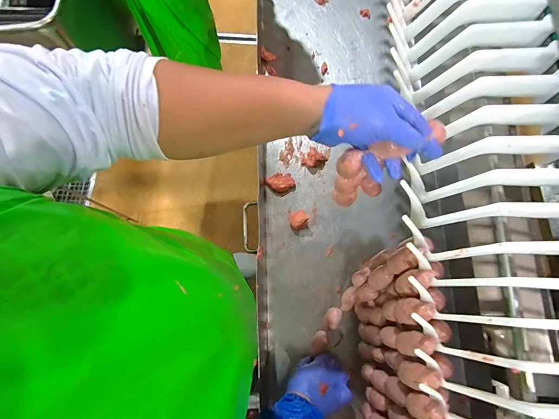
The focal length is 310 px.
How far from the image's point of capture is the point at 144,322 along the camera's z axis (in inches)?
8.92

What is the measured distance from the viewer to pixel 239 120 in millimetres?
298

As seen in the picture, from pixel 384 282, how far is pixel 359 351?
0.644ft

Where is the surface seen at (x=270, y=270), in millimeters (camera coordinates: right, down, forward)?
(-21, 139, 696)

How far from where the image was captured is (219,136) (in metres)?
0.312

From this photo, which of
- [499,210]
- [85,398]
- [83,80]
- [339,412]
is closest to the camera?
[85,398]

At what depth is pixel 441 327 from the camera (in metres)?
0.382

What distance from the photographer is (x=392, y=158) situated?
0.364m

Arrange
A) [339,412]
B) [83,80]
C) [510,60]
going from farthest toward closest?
[339,412], [510,60], [83,80]

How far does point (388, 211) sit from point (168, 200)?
1088 millimetres

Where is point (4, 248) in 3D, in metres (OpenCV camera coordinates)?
(-0.144, 0.020, 0.161)

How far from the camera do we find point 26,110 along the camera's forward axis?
21.6 centimetres

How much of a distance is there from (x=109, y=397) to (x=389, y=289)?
396 mm

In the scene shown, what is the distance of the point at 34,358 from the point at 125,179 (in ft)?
4.610

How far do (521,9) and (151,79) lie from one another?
0.452m

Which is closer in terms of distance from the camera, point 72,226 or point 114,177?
point 72,226

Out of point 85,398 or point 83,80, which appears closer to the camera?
point 85,398

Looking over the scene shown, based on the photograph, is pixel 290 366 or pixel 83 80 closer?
pixel 83 80

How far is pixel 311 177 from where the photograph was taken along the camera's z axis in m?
0.741

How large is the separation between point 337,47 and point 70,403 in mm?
887

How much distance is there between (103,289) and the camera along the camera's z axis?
208 mm

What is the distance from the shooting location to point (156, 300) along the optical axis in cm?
24.9

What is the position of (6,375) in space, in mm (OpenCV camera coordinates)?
(-128, 78, 144)
